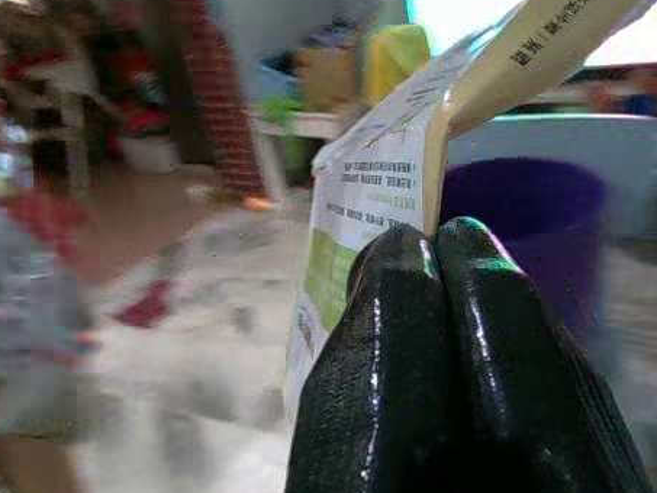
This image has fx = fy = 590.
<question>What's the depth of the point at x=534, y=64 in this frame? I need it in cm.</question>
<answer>Approximately 10.0 centimetres.</answer>
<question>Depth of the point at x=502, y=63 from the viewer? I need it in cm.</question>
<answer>Approximately 10.2 centimetres.</answer>
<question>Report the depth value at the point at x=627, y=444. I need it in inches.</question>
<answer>Approximately 2.4 inches.</answer>
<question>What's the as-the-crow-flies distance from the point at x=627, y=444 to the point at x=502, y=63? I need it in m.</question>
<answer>Approximately 0.067 metres.</answer>
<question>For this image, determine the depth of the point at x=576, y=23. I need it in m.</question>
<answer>Approximately 0.096 metres.</answer>
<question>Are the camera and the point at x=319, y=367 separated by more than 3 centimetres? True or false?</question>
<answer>True.</answer>
